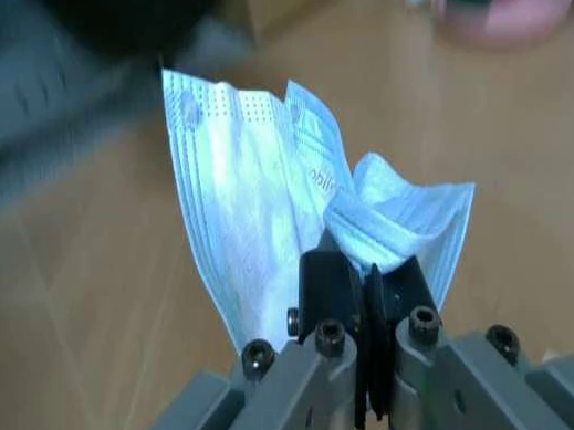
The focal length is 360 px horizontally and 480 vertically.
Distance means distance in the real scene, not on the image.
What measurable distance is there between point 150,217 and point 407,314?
44.8 centimetres

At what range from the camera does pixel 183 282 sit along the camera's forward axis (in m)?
0.416

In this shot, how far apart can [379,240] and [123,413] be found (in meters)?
0.307

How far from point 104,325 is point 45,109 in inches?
14.55

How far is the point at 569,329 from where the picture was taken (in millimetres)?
297

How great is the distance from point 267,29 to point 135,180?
342mm

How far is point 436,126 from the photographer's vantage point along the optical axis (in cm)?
51.3

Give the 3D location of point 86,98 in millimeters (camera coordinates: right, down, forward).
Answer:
(-344, -149, 646)

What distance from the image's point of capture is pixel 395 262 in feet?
0.383

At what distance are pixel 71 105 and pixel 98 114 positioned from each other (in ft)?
0.141

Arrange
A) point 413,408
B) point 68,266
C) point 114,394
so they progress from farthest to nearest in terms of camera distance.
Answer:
1. point 68,266
2. point 114,394
3. point 413,408

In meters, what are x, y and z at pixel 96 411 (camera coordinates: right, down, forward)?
(-0.177, 0.138, 0.339)

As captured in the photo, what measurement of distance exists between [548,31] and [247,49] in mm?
547

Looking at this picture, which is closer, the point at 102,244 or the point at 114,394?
the point at 114,394

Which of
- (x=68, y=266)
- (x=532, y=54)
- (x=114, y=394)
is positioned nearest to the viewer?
(x=114, y=394)

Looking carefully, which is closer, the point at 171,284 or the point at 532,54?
the point at 171,284

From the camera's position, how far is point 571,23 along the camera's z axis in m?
0.603

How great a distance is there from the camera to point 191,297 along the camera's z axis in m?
0.401

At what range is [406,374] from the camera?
0.300 ft

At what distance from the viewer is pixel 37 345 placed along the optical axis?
0.397 m

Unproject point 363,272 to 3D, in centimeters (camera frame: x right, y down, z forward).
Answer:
(2.6, 1.5, 12.0)

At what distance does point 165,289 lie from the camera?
0.414 meters

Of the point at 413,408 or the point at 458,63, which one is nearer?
the point at 413,408
